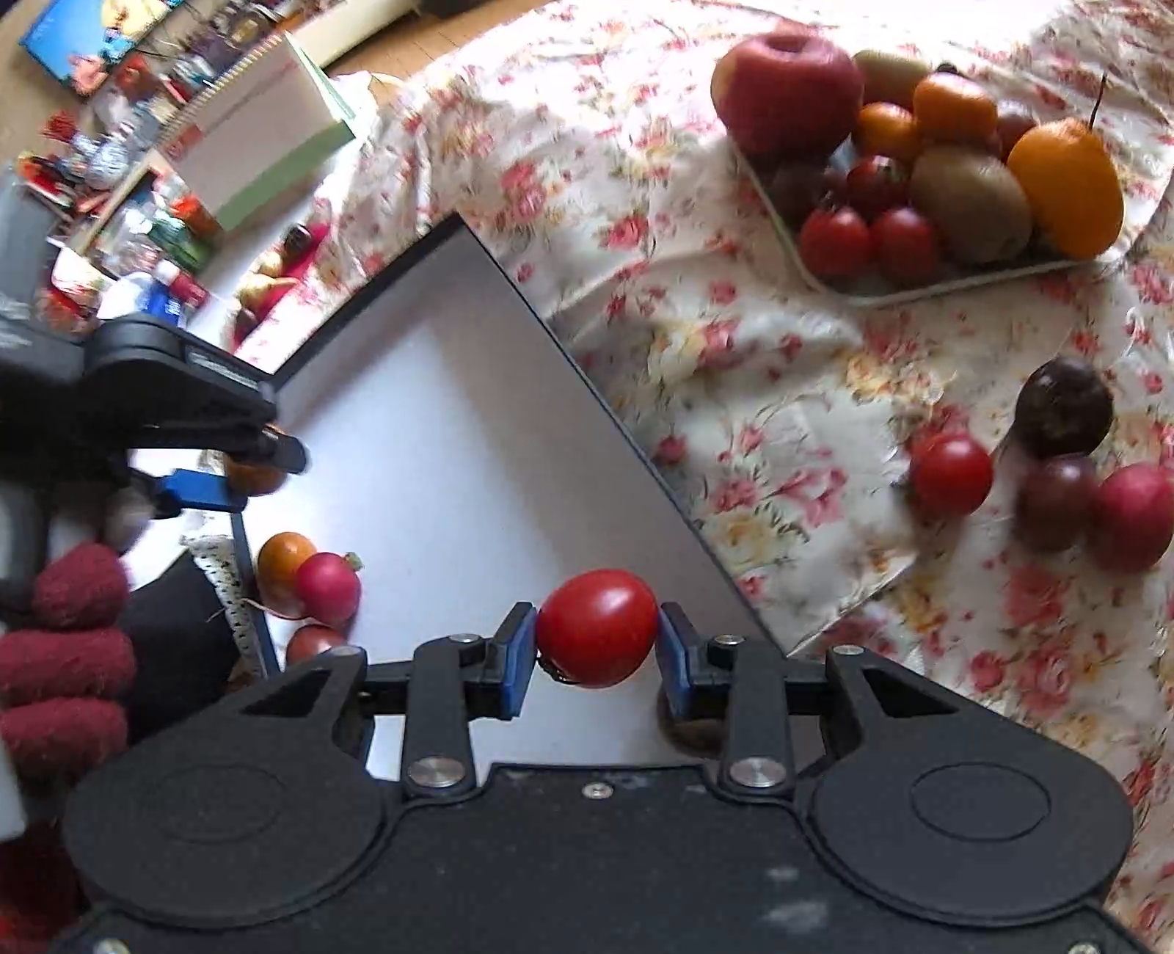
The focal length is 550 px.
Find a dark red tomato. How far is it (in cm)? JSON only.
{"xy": [596, 624], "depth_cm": 12.0}
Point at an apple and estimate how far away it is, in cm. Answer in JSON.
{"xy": [789, 94], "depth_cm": 18.5}
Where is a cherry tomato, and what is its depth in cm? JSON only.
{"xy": [878, 183], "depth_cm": 19.3}
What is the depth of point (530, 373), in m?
0.27
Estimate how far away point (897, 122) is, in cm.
19.2
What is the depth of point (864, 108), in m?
0.20
